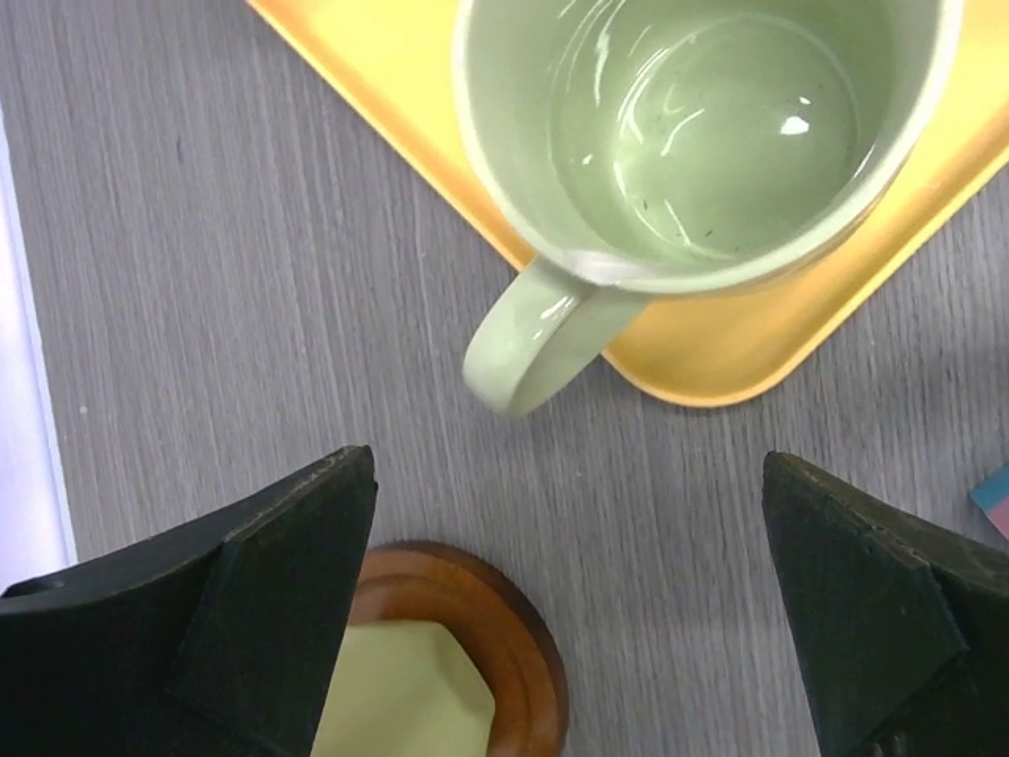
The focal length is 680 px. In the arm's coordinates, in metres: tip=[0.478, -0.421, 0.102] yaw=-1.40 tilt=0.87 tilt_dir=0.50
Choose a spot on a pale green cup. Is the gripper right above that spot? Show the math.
Pale green cup: at (692, 130)
Going straight down, the gripper lands at: (650, 425)
Offset right in the image ≈ 0.014 m
Offset up in the image ≈ 0.089 m
Image right, in the arm's axes = (cos(yaw), sin(yaw)) = (cos(-1.40), sin(-1.40)) = (0.170, -0.985)
Image up, in the arm's axes = (-sin(yaw), cos(yaw)) = (0.985, 0.170)
Move = offset right · image right + offset up · image up = 0.014 · (0.170, -0.985) + 0.089 · (0.985, 0.170) = (0.090, 0.001) m
Goal = tip + move = (0.478, -0.421) + (0.090, 0.001) = (0.568, -0.420) m
Length of the move = √(0.090² + 0.001²) = 0.090 m
Lined up (within 0.02 m)? 0.090 ≥ 0.02, so no
